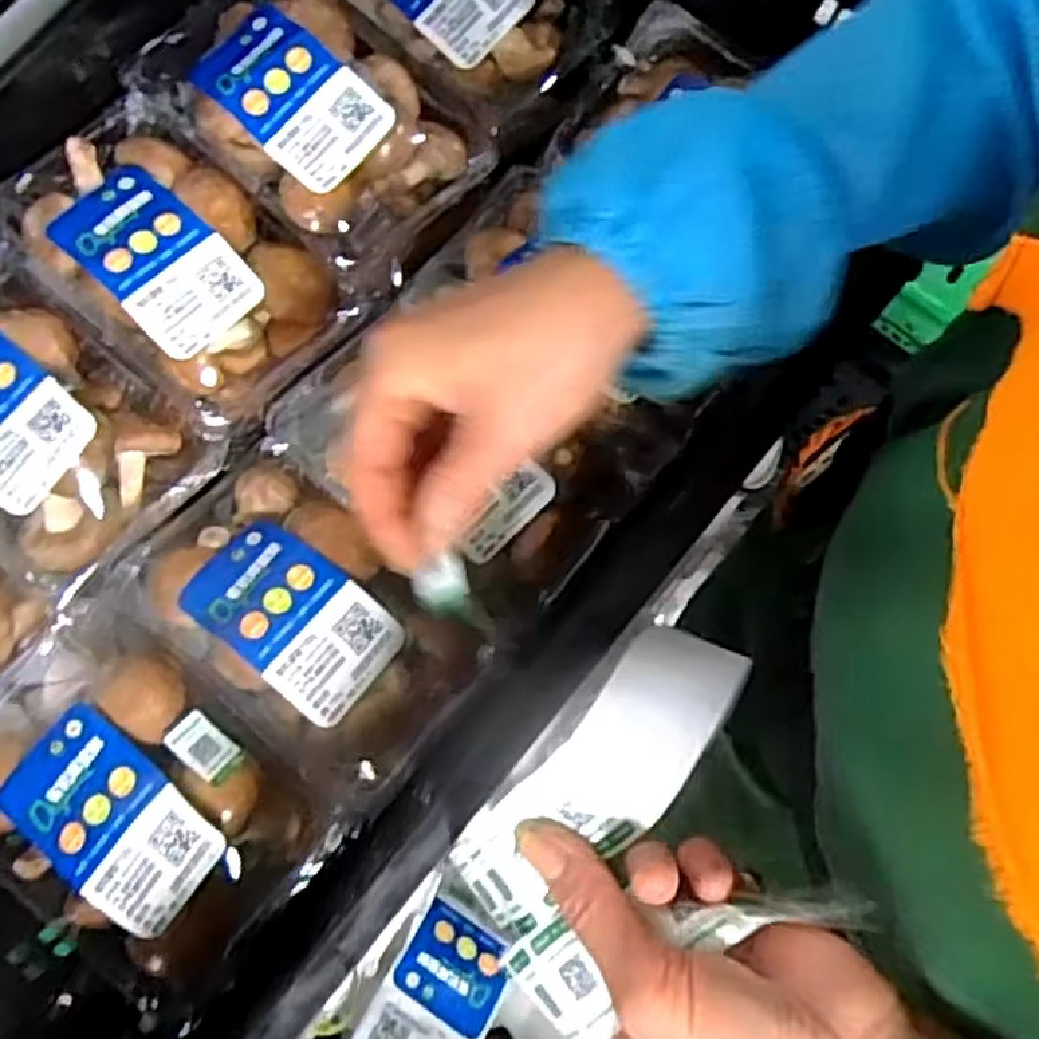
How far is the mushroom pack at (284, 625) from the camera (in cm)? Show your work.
Edge pixels: (167, 524), (407, 751)
True size: about 16.1 cm
Size in the image = sqrt((407 - 167)^2 + (751 - 524)^2) = 330 px
Focal length: about 950 px
Depth = focal length * true size / size in the image = 950 * 16.1 / 330 = 46.3 cm
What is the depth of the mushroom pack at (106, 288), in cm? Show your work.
Edge pixels: (48, 162), (293, 378)
True size: about 17.6 cm
Size in the image = sqrt((293 - 48)^2 + (378 - 162)^2) = 327 px
Depth = focal length * true size / size in the image = 950 * 17.6 / 327 = 51.1 cm
